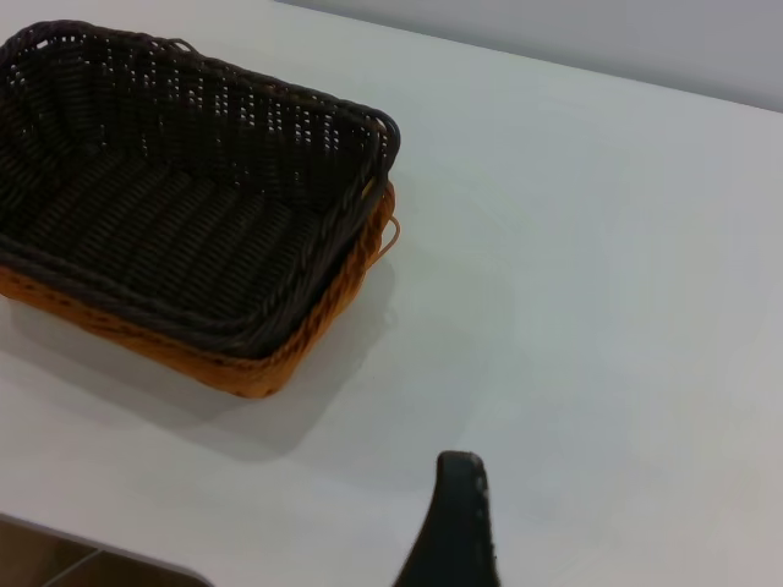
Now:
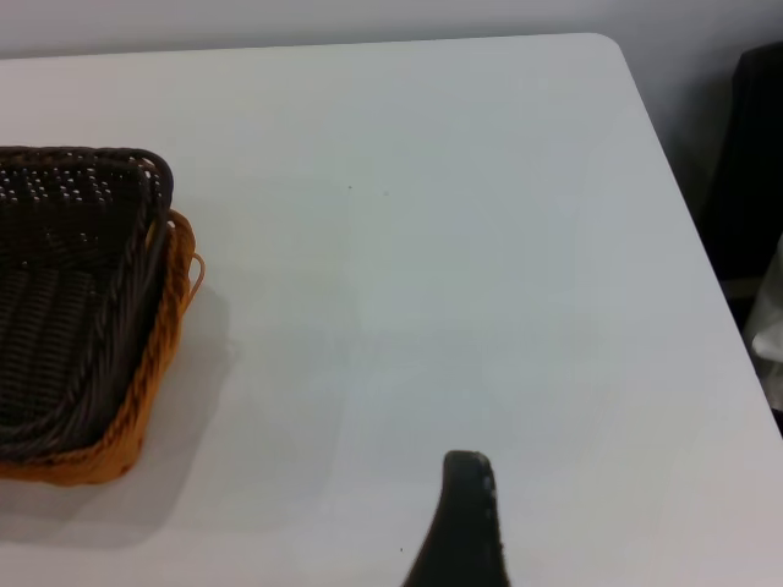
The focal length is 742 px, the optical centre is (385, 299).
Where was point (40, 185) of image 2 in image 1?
[279, 118]
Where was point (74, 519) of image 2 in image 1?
[214, 420]
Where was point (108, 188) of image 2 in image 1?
[337, 138]
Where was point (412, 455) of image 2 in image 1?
[534, 474]
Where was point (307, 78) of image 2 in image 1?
[534, 90]
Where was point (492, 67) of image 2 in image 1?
[722, 129]
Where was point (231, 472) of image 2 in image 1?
[361, 429]
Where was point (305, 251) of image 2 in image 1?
[484, 250]
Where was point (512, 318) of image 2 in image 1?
[671, 378]
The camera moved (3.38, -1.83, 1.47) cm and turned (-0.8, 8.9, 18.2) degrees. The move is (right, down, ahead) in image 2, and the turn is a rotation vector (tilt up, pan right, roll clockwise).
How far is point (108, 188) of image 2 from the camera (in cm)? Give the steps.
Match in image 1: (337, 138)
Lens distortion: small
Corrected for the turn = (337, 138) rotated by (0.8, -8.9, -18.2) degrees = (169, 165)
Parallax in x = 169 - 108 = 61 px
Pixels from centre = 169 - 385 = -216 px
Depth = (focal length * move right - pixels from centre * move ahead) / parallax = (742 * 3.38 - (-216) * 1.47) / 61 = (2507.96 - (-317.52)) / 61 = 2825.48 / 61 = 46.3 cm
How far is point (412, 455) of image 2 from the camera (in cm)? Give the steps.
Match in image 1: (534, 474)
Lens distortion: small
Corrected for the turn = (534, 474) rotated by (0.8, -8.9, -18.2) degrees = (462, 423)
Parallax in x = 462 - 412 = 50 px
Pixels from centre = 462 - 385 = 77 px
Depth = (focal length * move right - pixels from centre * move ahead) / parallax = (742 * 3.38 - 77 * 1.47) / 50 = (2507.96 - 113.19) / 50 = 2394.77 / 50 = 47.9 cm
